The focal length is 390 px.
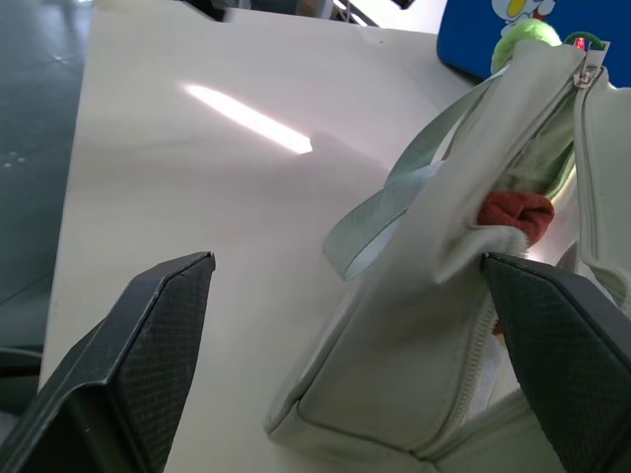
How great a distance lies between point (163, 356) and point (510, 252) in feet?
0.29

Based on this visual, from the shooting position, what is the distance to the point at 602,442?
0.202ft

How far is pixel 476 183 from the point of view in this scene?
0.11 meters

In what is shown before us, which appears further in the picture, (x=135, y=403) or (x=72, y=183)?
(x=72, y=183)

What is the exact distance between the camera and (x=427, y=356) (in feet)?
0.36

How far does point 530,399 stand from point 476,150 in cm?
6.7

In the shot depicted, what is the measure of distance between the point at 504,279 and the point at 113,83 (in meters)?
0.37

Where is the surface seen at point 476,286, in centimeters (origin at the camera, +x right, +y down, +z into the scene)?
(4.4, 1.3, 10.2)

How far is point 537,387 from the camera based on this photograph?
7.8 centimetres

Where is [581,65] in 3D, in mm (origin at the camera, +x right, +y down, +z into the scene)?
(89, -57, 127)

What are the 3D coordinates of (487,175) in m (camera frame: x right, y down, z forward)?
(0.050, -0.017, 0.110)

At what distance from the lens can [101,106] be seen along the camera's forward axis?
322 mm

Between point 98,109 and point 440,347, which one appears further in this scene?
point 98,109

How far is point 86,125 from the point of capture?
11.93 inches

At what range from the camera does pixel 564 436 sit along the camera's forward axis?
0.07m

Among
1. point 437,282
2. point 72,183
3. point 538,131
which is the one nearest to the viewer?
point 437,282

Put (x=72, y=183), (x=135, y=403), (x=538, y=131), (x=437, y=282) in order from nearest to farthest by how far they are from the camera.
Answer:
(x=135, y=403)
(x=437, y=282)
(x=538, y=131)
(x=72, y=183)

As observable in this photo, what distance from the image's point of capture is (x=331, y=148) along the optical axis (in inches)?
13.83

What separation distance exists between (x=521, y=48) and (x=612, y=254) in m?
0.08

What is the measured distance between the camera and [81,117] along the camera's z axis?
30.8 cm

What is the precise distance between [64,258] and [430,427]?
0.21m

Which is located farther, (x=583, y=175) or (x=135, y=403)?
(x=583, y=175)

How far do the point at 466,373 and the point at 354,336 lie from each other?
0.111 ft
